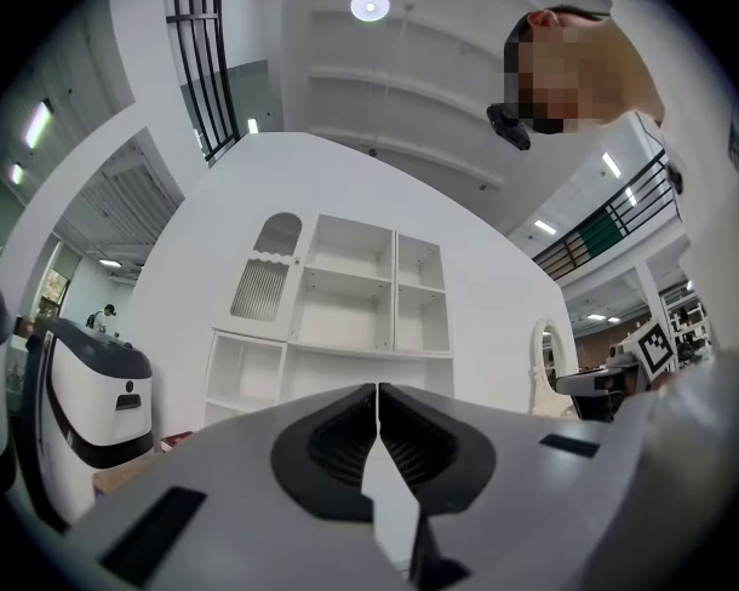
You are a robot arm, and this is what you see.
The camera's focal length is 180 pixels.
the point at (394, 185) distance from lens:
152.7 centimetres.
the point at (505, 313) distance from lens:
121.8 centimetres.
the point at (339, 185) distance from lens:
138.7 centimetres.
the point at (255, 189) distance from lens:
122.5 centimetres.
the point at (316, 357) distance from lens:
87.8 centimetres.
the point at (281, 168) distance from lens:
137.7 centimetres.
